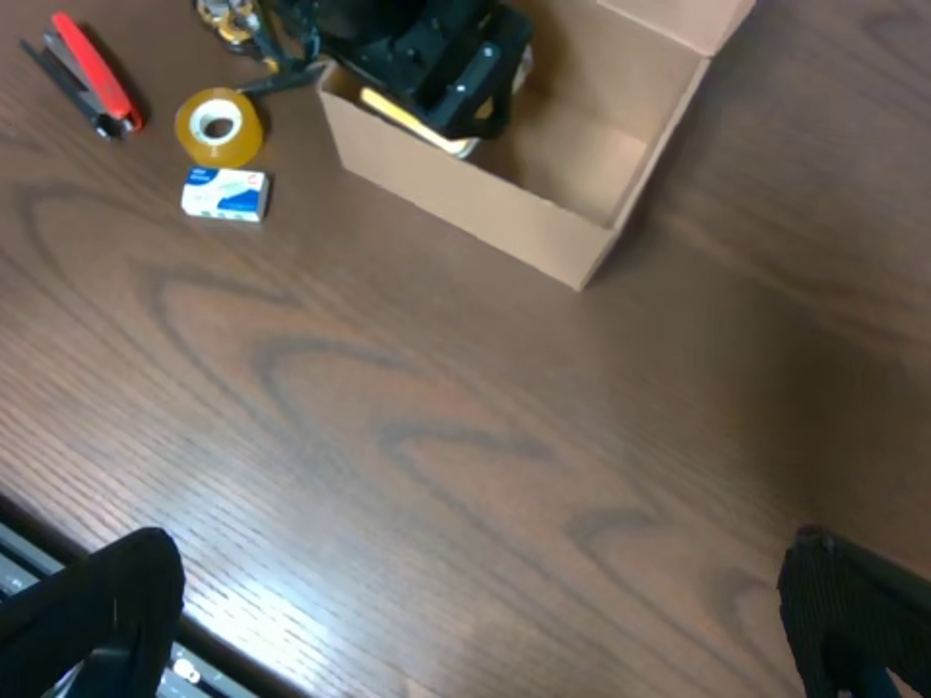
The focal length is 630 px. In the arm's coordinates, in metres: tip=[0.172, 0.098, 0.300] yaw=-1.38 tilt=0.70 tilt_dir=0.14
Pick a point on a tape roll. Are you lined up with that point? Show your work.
Tape roll: pixel (220, 134)
Where the gripper would land if it went straight down: (449, 535)
Gap right in the image ~ -0.168 m
Gap up in the image ~ 0.272 m
Image right, in the arm's axes = (cos(yaw), sin(yaw)) = (cos(-1.38), sin(-1.38)) = (0.190, -0.982)
Image up, in the arm's axes = (-sin(yaw), cos(yaw)) = (0.982, 0.190)
Move = gap right * image right + gap up * image up = -0.168 * (0.190, -0.982) + 0.272 * (0.982, 0.190) = (0.235, 0.217) m
New position = tip + move = (0.172, 0.098) + (0.235, 0.217) = (0.407, 0.315) m
Distance to move = sqrt(0.235**2 + 0.217**2) = 0.320 m
Lined up (within 0.02 m)? 0.320 >= 0.02, so no
